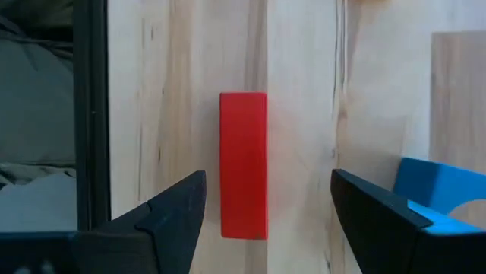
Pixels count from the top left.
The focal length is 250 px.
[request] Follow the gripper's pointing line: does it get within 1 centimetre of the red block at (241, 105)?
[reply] No.
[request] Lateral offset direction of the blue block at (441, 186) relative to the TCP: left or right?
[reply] Right.
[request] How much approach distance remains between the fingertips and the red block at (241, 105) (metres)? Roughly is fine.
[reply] 0.03 metres.
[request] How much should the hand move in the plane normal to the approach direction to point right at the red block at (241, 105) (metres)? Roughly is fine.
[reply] Left 0.01 metres, up 0.03 metres.
